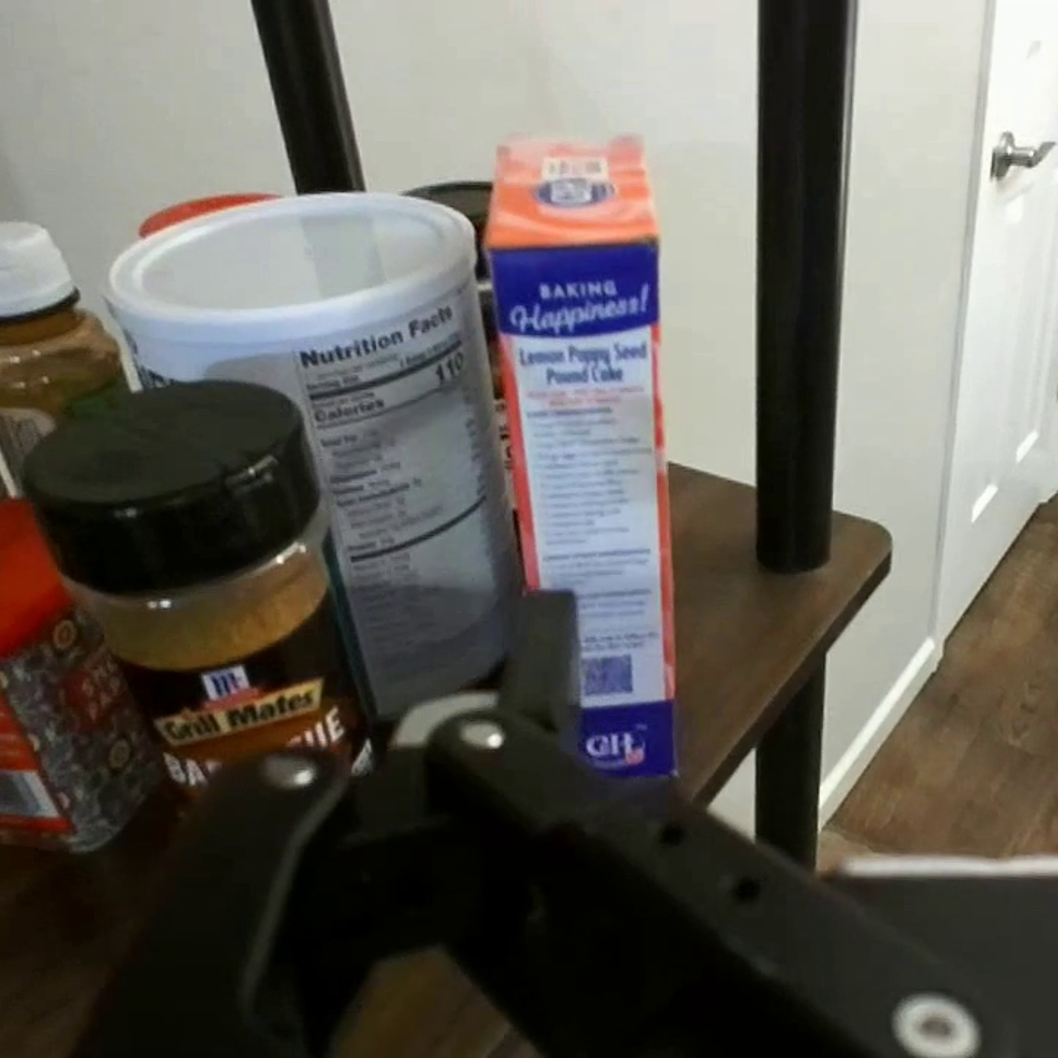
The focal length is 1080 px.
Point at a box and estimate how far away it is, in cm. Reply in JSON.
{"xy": [573, 210], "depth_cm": 25.1}
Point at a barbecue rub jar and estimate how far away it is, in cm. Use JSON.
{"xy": [169, 487], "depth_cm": 20.6}
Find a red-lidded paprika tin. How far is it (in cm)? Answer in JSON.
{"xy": [5, 685], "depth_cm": 27.0}
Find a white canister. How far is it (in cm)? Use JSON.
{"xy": [371, 343], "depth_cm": 28.1}
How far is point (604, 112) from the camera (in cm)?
84.6
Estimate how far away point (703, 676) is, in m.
0.37
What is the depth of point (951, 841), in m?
1.79
